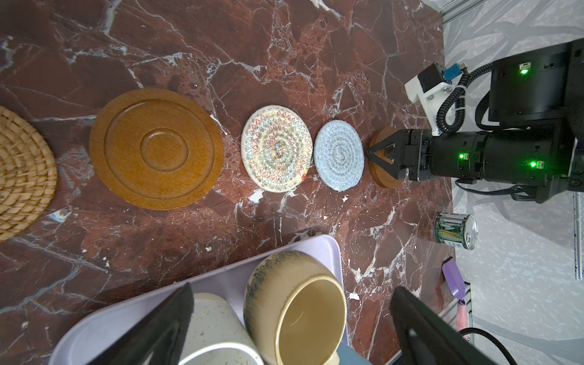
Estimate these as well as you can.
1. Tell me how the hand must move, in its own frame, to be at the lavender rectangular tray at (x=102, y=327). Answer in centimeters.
Left: 16.4 centimeters, down: 9.8 centimeters, forward: 4.3 centimeters.
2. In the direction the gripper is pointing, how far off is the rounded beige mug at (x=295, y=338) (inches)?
2.5 inches.
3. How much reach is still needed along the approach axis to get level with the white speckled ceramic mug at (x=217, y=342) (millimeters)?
17 millimeters.
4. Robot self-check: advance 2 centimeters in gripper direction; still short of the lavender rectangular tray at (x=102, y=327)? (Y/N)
Y.
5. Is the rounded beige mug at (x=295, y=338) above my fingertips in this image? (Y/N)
N.
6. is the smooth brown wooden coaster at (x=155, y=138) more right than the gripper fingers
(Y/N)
N.
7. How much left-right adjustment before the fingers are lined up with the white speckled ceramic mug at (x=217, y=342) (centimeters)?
Left: 5.0 centimeters.
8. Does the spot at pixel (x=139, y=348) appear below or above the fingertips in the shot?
Below.
